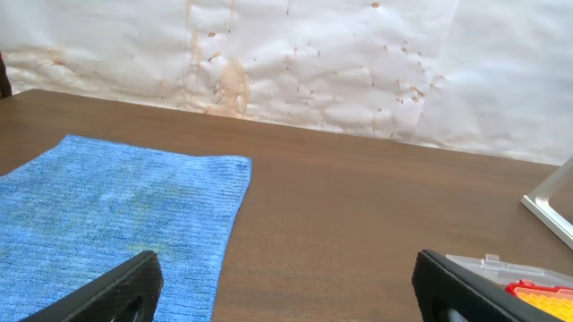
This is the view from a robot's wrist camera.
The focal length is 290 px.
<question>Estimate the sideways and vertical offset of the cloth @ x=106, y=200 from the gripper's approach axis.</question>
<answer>left by 8.6 in / down by 4.6 in</answer>
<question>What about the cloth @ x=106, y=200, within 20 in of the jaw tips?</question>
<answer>yes</answer>
